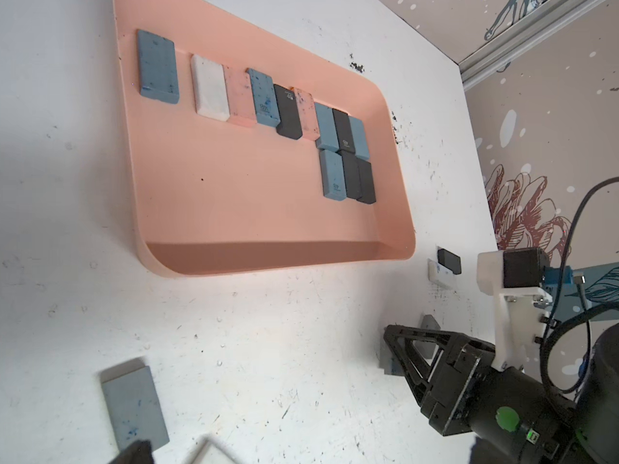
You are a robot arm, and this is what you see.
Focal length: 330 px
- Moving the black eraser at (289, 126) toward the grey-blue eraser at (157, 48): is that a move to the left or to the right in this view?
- Left.
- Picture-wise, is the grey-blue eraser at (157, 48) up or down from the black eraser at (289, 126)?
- Up.
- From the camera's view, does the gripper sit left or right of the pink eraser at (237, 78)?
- Right.
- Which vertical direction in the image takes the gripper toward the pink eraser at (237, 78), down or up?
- Up.
